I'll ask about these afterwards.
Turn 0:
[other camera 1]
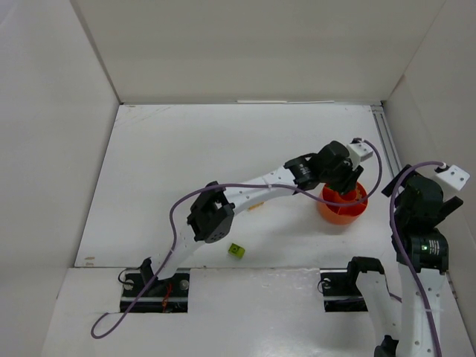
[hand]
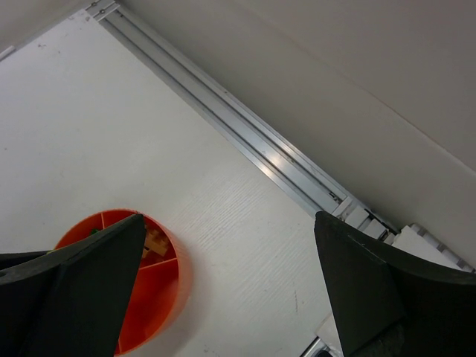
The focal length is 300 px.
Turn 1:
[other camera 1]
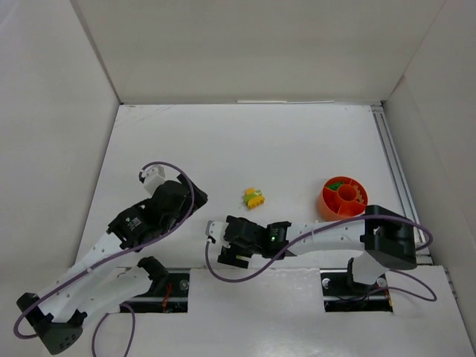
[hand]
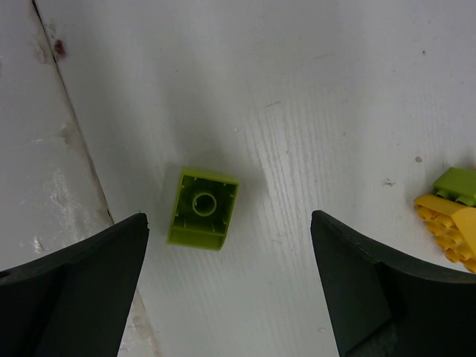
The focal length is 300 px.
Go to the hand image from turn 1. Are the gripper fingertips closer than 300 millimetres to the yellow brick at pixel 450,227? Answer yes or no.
yes
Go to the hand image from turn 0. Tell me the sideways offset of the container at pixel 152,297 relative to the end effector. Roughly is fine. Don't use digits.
left by ninety-nine millimetres
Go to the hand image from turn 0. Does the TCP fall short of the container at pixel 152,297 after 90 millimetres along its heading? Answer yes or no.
no
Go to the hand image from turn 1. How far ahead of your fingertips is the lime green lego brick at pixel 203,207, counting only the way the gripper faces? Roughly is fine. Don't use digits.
twelve millimetres
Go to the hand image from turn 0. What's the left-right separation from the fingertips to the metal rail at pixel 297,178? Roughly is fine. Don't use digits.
right by ninety-six millimetres
